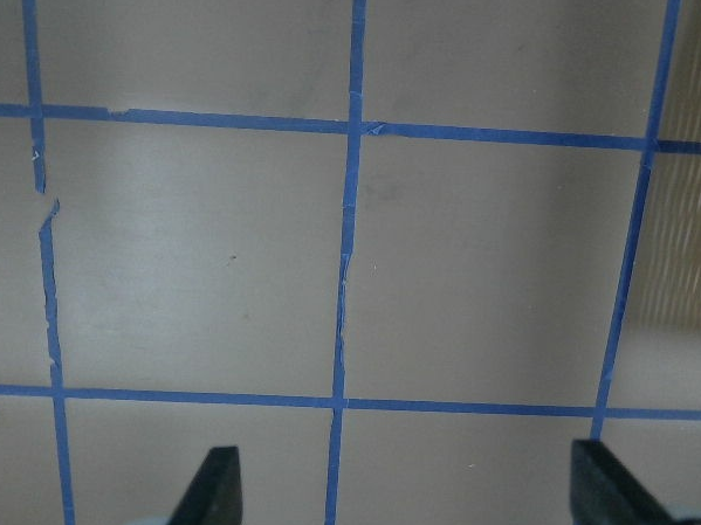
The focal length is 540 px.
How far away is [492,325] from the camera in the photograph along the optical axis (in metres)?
0.469

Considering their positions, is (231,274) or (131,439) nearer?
(231,274)

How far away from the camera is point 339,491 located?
51.2 cm

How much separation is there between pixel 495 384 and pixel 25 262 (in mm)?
415

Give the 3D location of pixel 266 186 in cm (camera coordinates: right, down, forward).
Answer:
(-6.8, -6.1, 43.8)

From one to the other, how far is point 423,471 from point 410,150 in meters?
0.297

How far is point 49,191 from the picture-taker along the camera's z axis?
0.439m

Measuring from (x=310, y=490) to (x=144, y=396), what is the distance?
17.5cm

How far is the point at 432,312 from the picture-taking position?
466 millimetres

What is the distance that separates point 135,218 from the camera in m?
0.444

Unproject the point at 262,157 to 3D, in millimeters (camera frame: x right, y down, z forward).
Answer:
(-70, -84, 431)

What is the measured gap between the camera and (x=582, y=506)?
0.136 metres

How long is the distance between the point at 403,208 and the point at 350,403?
0.183 m

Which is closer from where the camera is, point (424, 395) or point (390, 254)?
point (390, 254)

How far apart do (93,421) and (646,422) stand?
50.5 centimetres

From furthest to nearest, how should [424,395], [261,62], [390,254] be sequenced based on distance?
1. [424,395]
2. [390,254]
3. [261,62]

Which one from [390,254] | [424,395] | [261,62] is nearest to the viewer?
[261,62]

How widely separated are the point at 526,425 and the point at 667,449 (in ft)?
0.461

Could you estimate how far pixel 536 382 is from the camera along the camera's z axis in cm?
48.3

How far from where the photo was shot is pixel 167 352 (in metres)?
0.475

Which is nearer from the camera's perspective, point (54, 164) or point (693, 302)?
point (54, 164)

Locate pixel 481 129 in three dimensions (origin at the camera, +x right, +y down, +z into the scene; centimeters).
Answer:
(10.4, -10.6, 42.5)

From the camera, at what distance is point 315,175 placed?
1.428 ft
